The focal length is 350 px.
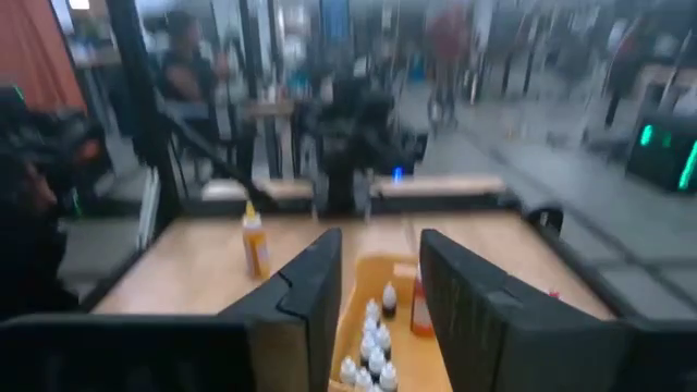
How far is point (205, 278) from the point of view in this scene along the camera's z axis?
56.3 cm

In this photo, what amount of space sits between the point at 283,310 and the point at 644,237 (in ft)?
9.21

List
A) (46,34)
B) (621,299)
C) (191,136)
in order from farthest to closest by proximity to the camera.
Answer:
(46,34) > (191,136) > (621,299)

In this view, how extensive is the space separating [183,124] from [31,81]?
1.87m

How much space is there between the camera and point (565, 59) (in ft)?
12.56

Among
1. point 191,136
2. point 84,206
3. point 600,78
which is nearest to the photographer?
point 191,136

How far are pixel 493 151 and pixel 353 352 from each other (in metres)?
3.63

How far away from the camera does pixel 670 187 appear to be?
2.79 meters

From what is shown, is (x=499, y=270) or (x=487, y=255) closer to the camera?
(x=499, y=270)

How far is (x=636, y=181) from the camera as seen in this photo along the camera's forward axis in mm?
2968

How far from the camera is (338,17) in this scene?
2.83 metres

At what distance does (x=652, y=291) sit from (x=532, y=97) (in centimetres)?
287.0

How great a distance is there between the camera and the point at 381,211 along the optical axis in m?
0.74

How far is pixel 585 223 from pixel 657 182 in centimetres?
115.4

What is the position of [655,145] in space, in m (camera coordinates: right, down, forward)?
(2.564, -0.406, 2.914)

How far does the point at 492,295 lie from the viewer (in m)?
0.07

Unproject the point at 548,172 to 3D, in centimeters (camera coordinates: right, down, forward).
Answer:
(185.0, -19.9, 322.8)

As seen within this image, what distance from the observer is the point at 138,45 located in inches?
23.01

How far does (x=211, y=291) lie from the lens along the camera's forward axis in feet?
1.74

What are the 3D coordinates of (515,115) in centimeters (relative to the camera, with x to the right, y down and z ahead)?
(196.0, -90.7, 408.5)

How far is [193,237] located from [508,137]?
3.78 metres

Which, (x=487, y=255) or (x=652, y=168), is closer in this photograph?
(x=487, y=255)

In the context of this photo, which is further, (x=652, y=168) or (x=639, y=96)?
(x=639, y=96)
